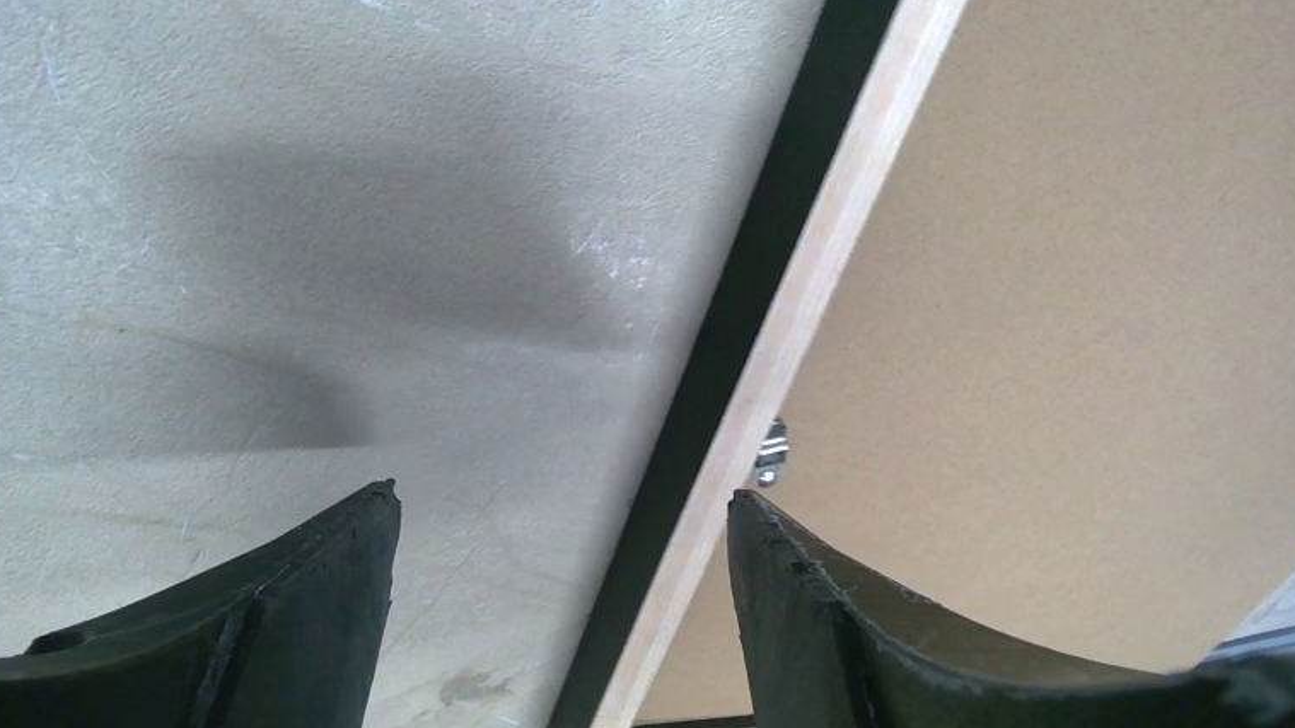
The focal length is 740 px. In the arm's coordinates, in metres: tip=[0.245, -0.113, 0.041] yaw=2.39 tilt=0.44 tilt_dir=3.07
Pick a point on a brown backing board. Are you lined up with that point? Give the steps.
Brown backing board: at (1051, 406)
Where the gripper would land: (524, 419)
Gap right in the picture ≈ 0.166 m
Gap up in the picture ≈ -0.027 m
Picture right, in the arm's axes = (cos(yaw), sin(yaw)) = (cos(2.39), sin(2.39)) = (-0.731, 0.683)
Picture up, in the arm's axes = (-sin(yaw), cos(yaw)) = (-0.683, -0.731)
Move = gap right × picture right + gap up × picture up = 0.166 × (-0.731, 0.683) + (-0.027) × (-0.683, -0.731) = (-0.103, 0.133) m
New position = tip + move = (0.245, -0.113) + (-0.103, 0.133) = (0.142, 0.020) m
Length of the move = √((-0.103)² + 0.133²) = 0.168 m
Lined up (within 0.02 m)? 0.168 ≥ 0.02, so no
